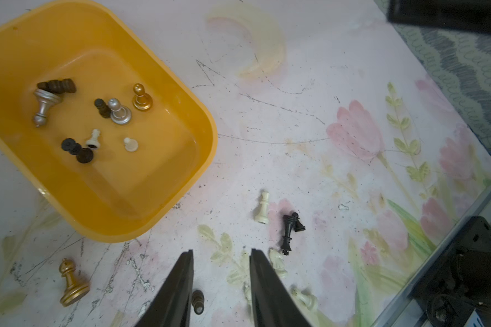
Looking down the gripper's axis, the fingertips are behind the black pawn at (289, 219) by 13 centimeters.
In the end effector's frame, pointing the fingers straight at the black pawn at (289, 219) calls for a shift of 9 centimeters to the right and 10 centimeters down.
